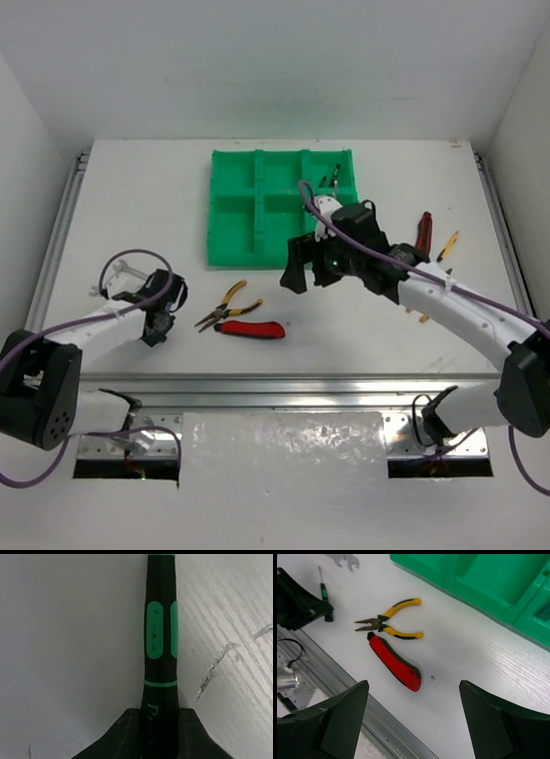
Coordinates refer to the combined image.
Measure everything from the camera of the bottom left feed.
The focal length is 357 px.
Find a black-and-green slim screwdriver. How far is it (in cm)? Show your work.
Pixel: (160, 659)
Edges: (144, 626), (177, 626)
Size in the image = 177 - 144 = 33 px
Real size: about 1.3 cm
Distance = focal length * real size / size in the image = 357 * 1.3 / 33 = 14.1 cm
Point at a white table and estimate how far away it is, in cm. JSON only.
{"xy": [17, 591], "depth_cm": 12.9}
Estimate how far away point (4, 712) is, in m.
0.143
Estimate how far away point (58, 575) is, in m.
0.129
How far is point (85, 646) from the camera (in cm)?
13.7
